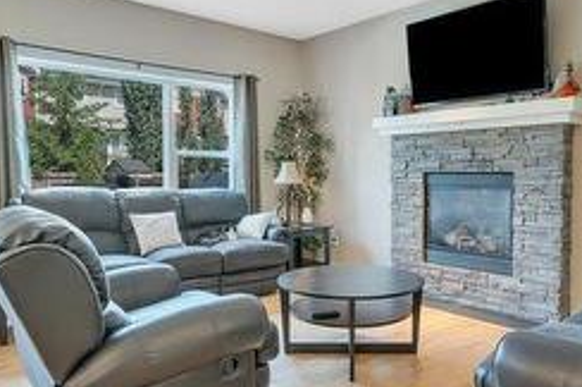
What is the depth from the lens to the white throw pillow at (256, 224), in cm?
459.0
